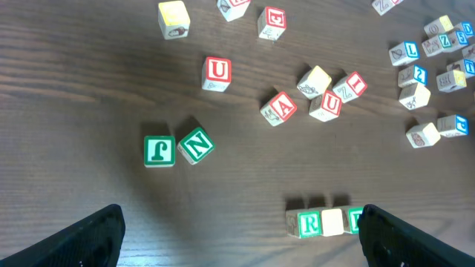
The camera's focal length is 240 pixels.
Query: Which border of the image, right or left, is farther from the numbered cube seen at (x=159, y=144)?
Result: right
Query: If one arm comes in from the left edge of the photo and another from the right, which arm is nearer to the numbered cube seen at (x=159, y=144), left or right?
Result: left
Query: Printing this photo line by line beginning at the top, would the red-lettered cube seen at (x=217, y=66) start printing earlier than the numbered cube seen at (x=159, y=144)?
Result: yes
